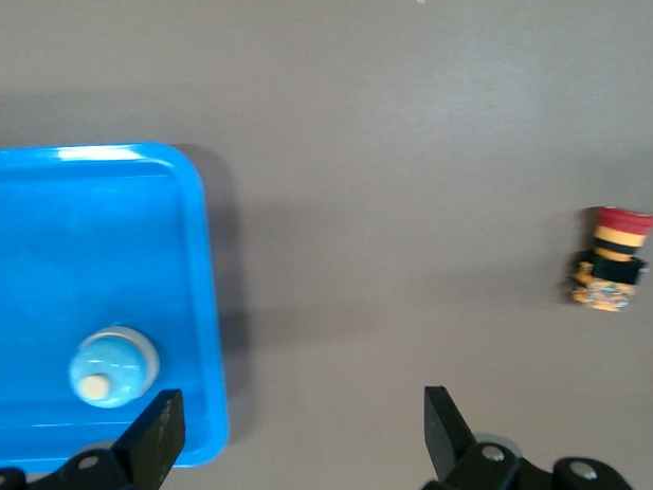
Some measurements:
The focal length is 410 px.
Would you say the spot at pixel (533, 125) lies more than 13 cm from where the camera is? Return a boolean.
True
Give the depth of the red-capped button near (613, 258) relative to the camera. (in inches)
About 12.0 in
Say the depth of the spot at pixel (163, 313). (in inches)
About 13.4 in
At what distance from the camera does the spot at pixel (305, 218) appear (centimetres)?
About 32.6 cm
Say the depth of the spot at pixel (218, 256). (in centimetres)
About 33.4 cm
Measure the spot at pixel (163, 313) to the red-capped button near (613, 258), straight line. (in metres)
About 0.357 m
